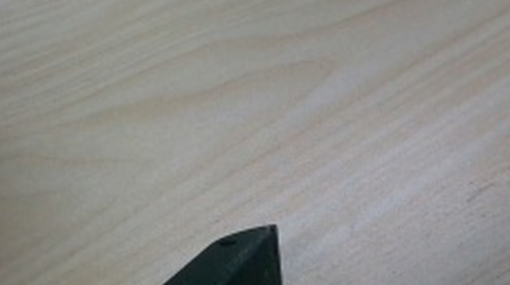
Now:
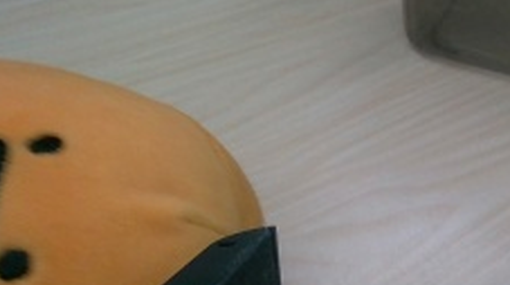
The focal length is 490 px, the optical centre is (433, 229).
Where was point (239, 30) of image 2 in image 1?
out of view
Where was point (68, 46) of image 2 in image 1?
out of view
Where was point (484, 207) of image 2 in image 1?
[388, 60]
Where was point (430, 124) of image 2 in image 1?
out of view
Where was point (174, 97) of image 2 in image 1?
out of view
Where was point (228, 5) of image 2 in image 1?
out of view
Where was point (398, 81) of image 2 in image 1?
out of view
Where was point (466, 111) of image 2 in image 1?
out of view
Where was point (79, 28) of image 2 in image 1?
out of view
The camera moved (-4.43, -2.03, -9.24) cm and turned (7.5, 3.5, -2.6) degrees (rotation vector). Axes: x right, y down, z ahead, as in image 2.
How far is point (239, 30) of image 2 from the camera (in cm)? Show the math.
In image 1: out of view, so can't triangulate
Depth by eye ≈ 31.0 cm
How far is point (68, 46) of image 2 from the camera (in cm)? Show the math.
In image 1: out of view, so can't triangulate
Depth by eye ≈ 29.0 cm
